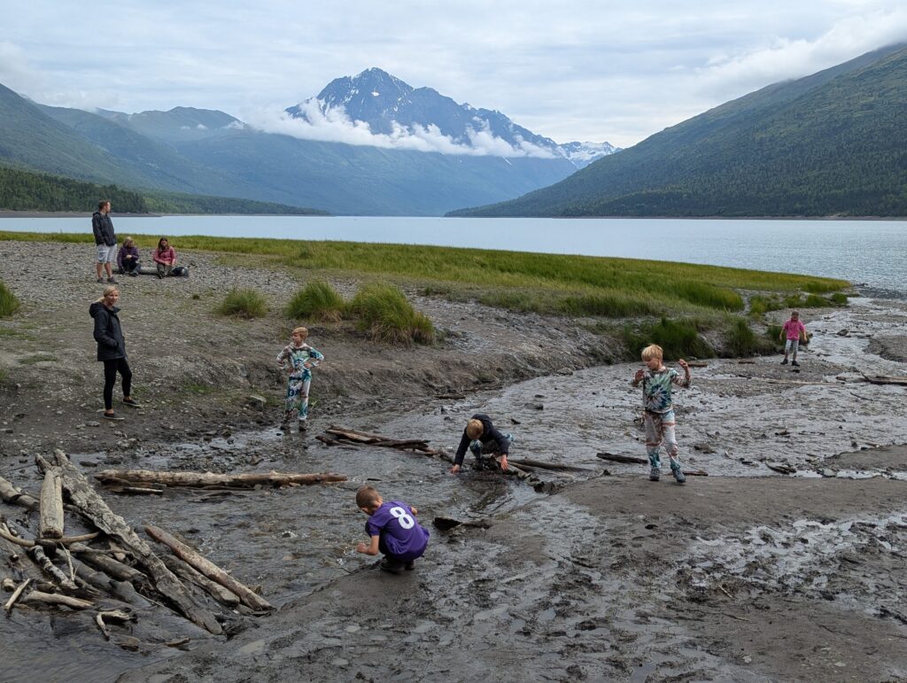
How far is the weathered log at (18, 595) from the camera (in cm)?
641.0
